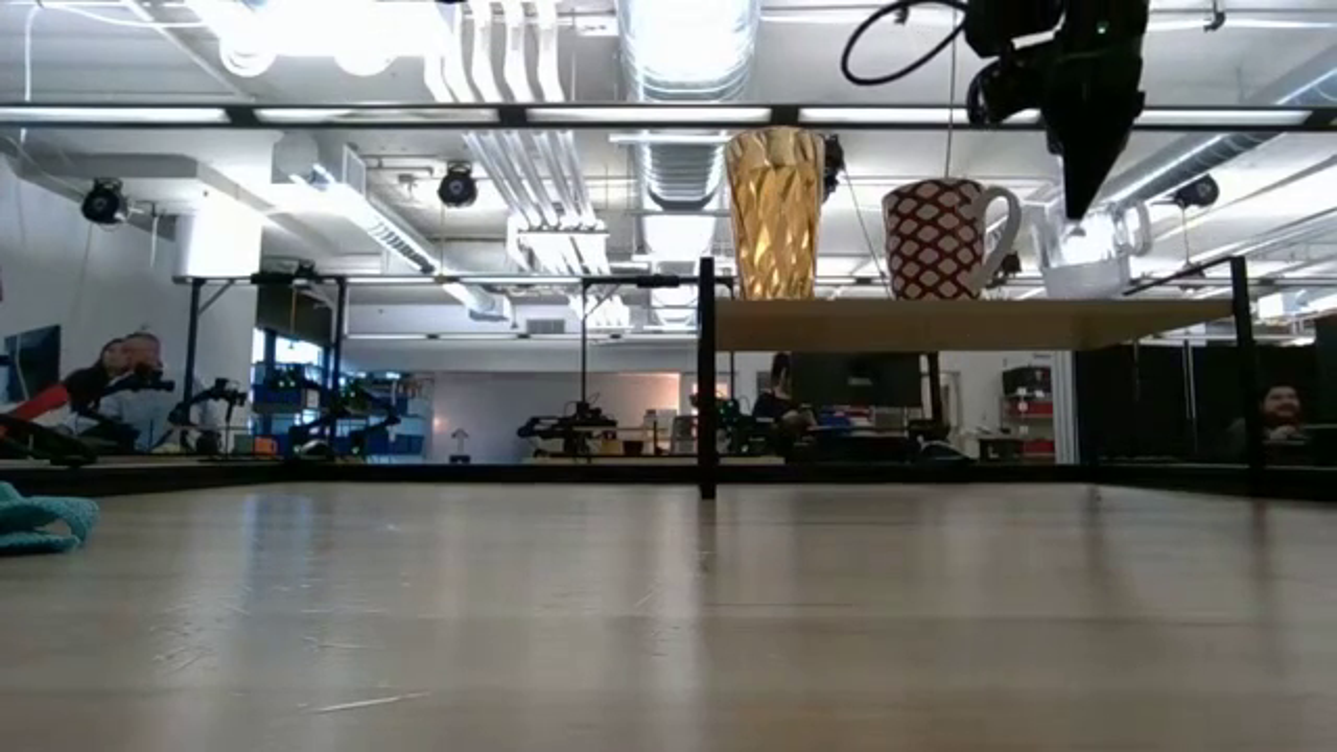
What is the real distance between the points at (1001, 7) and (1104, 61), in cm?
14.5
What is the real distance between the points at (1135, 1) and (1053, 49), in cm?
5.9
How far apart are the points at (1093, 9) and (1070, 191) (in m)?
0.13
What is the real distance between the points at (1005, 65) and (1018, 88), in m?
0.02
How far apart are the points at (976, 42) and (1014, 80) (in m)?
0.09
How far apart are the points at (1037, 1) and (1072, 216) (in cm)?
17.6
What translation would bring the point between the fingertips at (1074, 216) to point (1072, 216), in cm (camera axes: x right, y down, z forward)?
-0.4, 0.1, -0.4
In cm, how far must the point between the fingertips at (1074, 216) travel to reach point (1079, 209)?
0.8
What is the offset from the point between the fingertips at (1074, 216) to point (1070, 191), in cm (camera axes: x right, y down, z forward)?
-0.8, -1.8, -0.8
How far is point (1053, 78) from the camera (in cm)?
47.6
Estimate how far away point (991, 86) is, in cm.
55.0
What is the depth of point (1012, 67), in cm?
53.4
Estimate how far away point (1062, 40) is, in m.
0.53
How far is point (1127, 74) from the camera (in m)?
0.45
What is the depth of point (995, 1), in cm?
57.0
